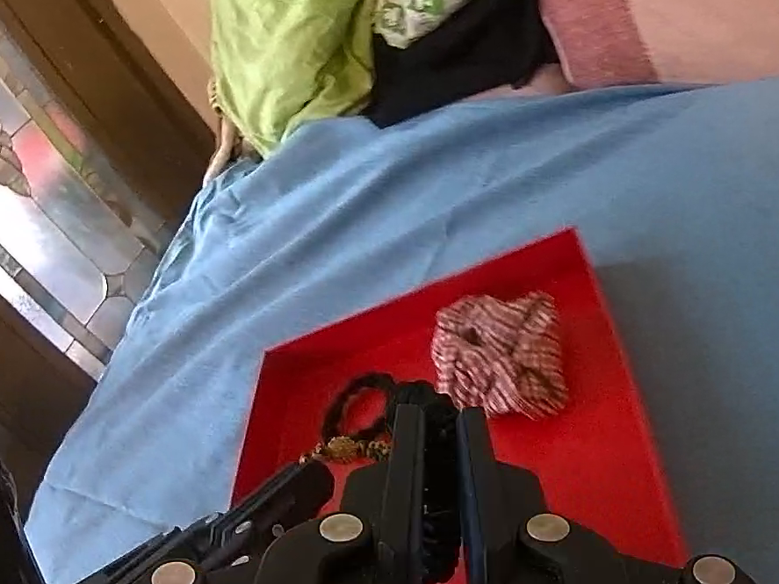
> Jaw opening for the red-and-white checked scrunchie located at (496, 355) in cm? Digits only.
7.0
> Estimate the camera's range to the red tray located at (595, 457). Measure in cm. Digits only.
24.1
